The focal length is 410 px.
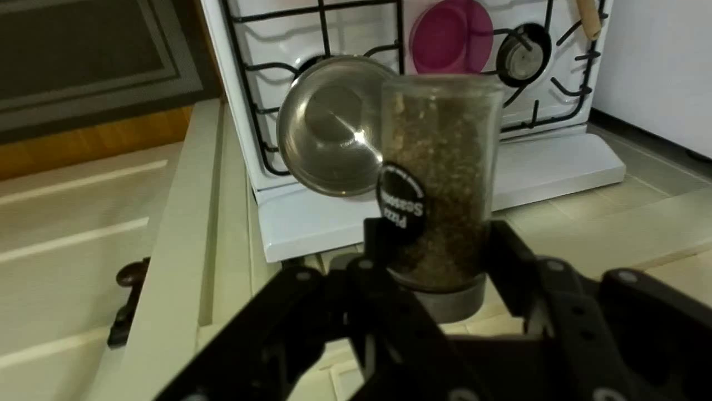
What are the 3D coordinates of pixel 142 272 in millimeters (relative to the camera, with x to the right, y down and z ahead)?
(-399, 129, 754)

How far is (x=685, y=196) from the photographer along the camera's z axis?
2.064 ft

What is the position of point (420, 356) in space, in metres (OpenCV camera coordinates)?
(0.012, 0.030, 0.080)

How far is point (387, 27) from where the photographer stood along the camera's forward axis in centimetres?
57.6

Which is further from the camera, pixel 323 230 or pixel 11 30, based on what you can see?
pixel 11 30

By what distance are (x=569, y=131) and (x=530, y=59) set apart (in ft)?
0.557

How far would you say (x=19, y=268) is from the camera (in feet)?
3.084

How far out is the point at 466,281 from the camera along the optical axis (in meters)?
0.148

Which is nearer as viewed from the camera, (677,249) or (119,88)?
(677,249)

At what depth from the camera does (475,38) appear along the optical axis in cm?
60.0

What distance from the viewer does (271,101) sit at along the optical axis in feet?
1.916

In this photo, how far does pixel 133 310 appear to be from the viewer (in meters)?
0.688

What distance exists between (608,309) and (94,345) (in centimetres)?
80.6

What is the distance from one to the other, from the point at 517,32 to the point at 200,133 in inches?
34.49

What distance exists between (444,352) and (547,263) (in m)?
0.063

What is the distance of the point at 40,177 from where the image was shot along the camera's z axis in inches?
55.58

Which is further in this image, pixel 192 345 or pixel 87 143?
pixel 87 143

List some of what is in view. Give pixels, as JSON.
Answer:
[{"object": "clear spice jar", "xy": [444, 145]}]
